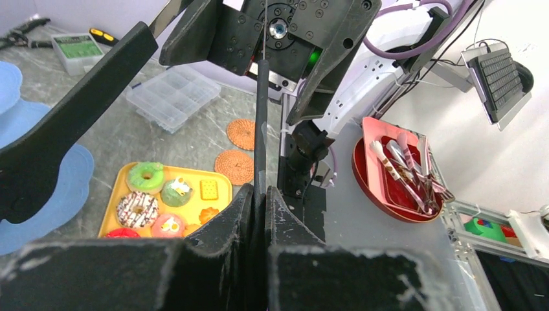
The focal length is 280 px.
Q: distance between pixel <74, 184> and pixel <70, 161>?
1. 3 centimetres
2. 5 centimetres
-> 2
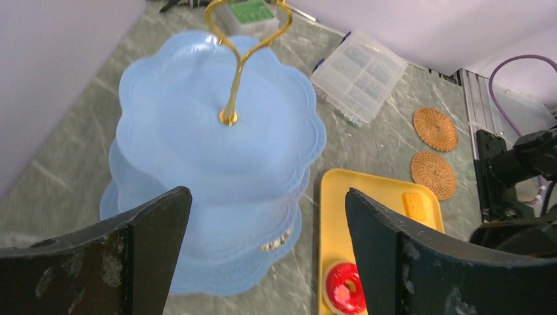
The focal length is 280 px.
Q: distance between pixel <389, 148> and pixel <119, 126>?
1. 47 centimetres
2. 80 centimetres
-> 1
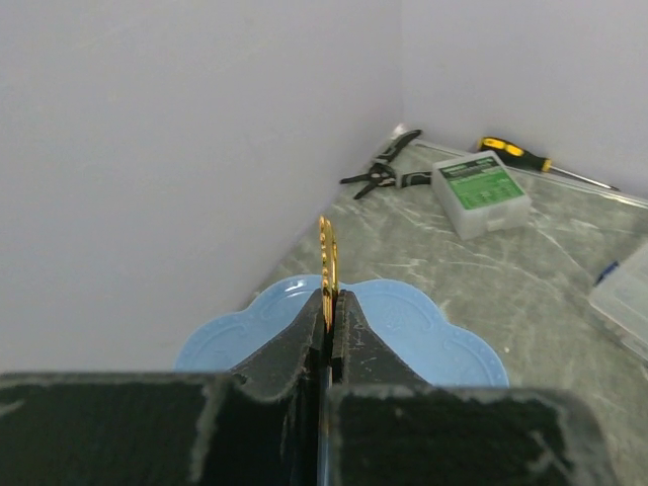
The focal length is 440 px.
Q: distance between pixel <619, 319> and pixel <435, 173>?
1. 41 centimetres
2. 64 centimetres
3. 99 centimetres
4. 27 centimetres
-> 4
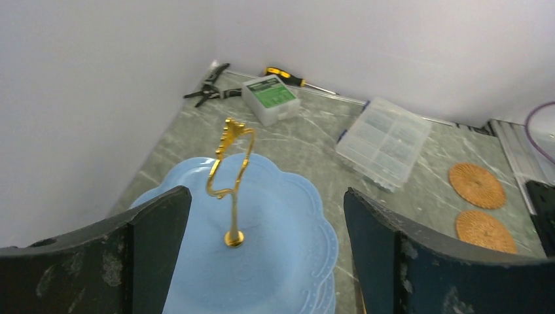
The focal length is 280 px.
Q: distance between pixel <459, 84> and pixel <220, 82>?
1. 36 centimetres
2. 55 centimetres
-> 2
